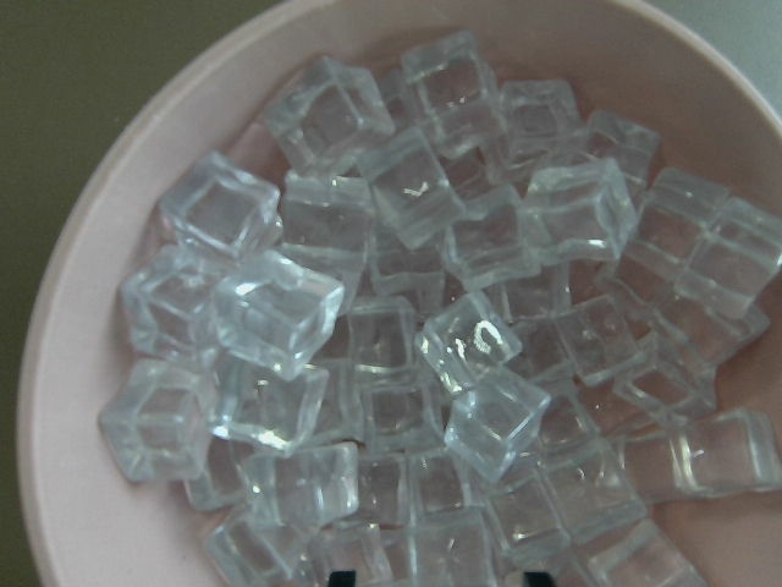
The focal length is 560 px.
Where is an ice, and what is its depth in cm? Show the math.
Pixel: (153, 422)
Opposite edges: (148, 479), (162, 362)
Apparent size = √((162 - 148)² + (479 - 362)²) = 118 px
Actual size ≈ 3.0 cm
Distance from the camera = focal length · actual size / apparent size = 560 · 3.0 / 118 = 14.2 cm
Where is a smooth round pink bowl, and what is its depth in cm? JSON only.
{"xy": [104, 531], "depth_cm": 13.4}
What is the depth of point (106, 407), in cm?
13.7
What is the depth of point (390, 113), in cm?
15.6
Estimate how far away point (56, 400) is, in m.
0.12
